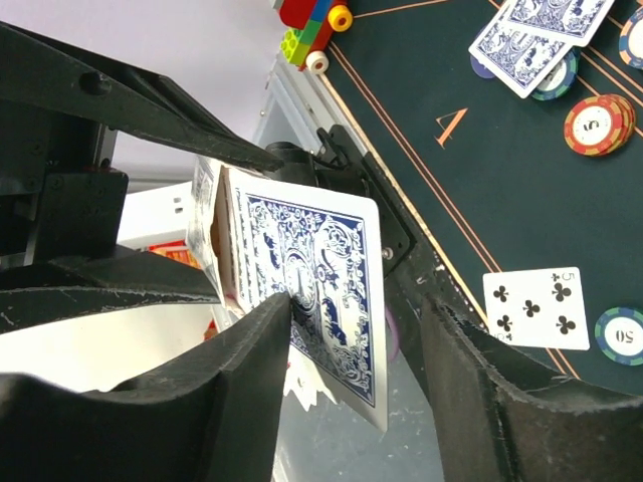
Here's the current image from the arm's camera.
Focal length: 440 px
(1) Of the surface at (300, 106) and the surface at (456, 224), which lies nearer to the camera?
a. the surface at (456, 224)
b. the surface at (300, 106)
Solution: a
(2) Is distance camera to the surface at (580, 156) smaller than 70 cm?
a. Yes
b. No
Solution: a
(3) I want to know how far the surface at (411, 359) is from the camera.
a. 46.3 cm
b. 76.4 cm
Solution: a
(4) Find the distance between the surface at (469, 241) and the camera.
a. 27.1 cm
b. 39.7 cm
Solution: b
(5) Tell me how far into the scene the surface at (506, 455) sits, measured from the camera.
a. 6.1 cm
b. 4.1 cm
Solution: a
(6) Please tell me the depth of the surface at (240, 77) as seen from the camera.
a. 17.6 cm
b. 27.7 cm
c. 68.3 cm
d. 43.5 cm
Solution: c
